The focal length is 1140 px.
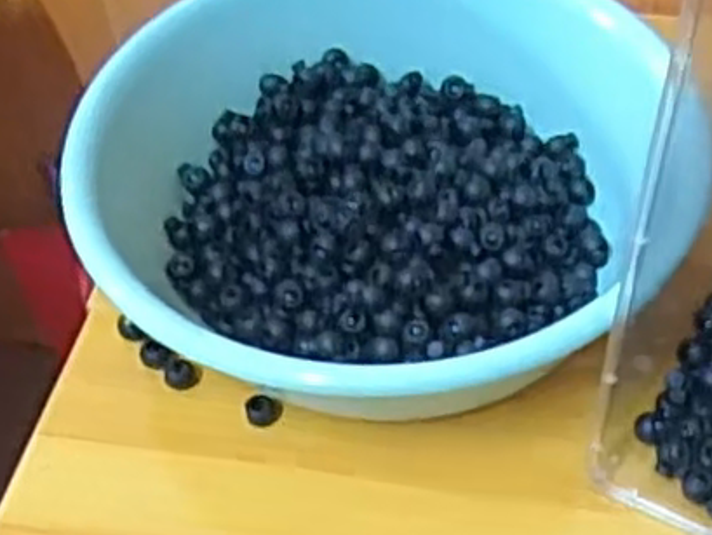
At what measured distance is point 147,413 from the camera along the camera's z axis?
56.0 centimetres

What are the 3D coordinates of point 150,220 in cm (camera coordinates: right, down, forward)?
(-10.3, -2.3, 59.4)

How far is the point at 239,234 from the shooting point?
0.592 m

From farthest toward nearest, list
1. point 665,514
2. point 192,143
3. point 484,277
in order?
point 192,143, point 484,277, point 665,514

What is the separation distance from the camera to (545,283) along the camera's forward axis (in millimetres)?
555

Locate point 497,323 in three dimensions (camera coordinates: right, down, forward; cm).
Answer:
(6.7, 2.7, 53.7)

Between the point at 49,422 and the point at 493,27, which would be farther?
the point at 493,27

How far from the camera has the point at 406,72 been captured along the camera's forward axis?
653 millimetres

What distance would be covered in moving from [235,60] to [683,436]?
0.307 metres

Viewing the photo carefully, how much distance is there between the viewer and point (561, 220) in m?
0.588

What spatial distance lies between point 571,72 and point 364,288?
0.168m

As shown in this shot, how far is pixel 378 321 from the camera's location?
1.769 ft

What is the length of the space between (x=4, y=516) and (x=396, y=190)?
9.40 inches

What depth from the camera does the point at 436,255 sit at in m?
0.550

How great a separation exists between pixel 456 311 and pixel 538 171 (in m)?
0.104

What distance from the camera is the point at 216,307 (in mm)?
572

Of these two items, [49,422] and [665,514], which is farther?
[49,422]

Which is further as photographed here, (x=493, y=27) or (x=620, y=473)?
(x=493, y=27)

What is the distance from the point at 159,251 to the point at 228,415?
0.095 m

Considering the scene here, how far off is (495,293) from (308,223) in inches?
3.84

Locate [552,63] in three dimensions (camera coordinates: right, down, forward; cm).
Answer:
(10.6, -11.0, 61.0)

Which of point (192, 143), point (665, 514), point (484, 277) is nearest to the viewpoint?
point (665, 514)

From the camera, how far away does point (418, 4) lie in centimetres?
63.7
